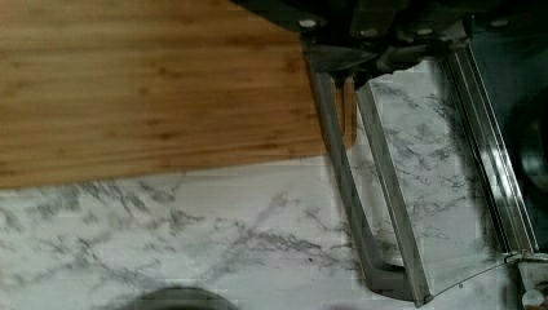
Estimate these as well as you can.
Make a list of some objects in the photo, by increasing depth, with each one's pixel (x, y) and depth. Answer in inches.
wooden cutting board: [89, 89], 15.7 in
black stove: [512, 66], 19.7 in

